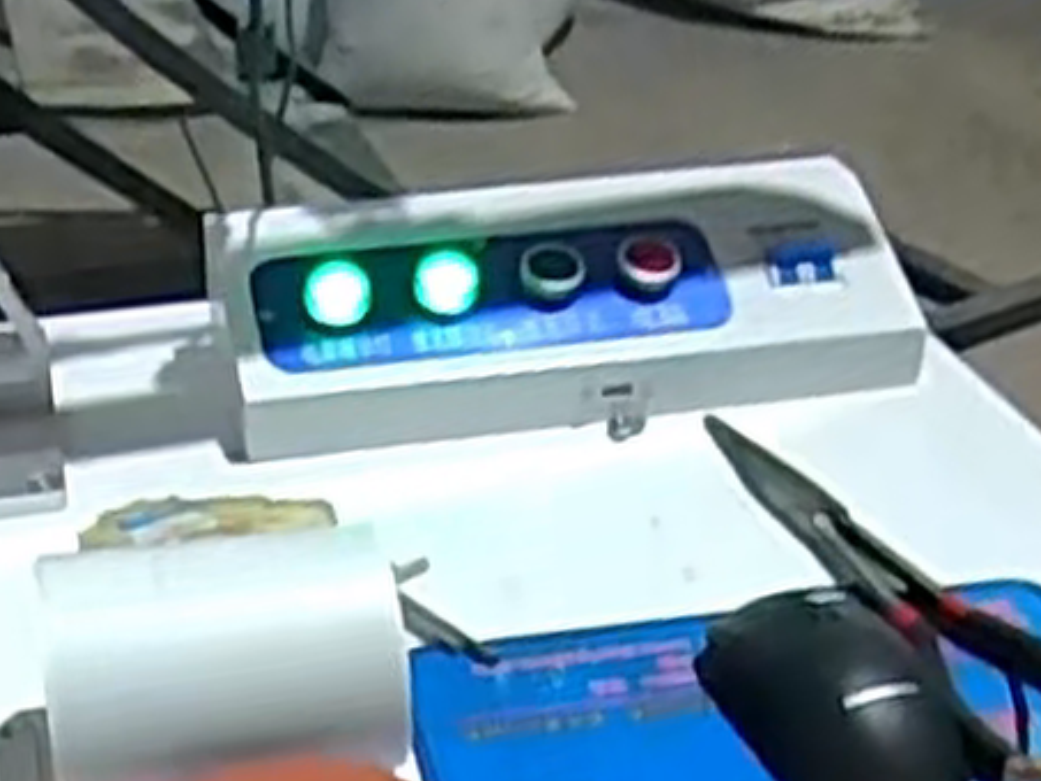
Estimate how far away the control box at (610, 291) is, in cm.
82.7
